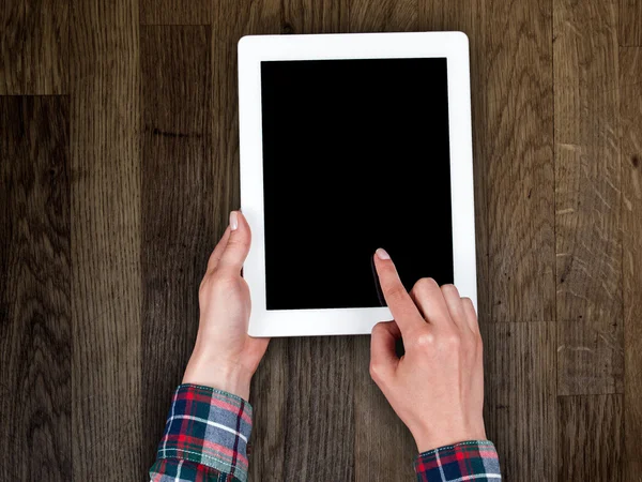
Distance from camera to the white tablet at x=352, y=174: does it exceed 13 inches? True or false?
=> true
So how far away from us is the surface at x=622, y=148 in this picture? I need it in inches. Round it.
=> roughly 25 inches
Checking: how far is the surface at x=595, y=286 from my camera right now? I need it in inches. Round it.
=> roughly 25 inches
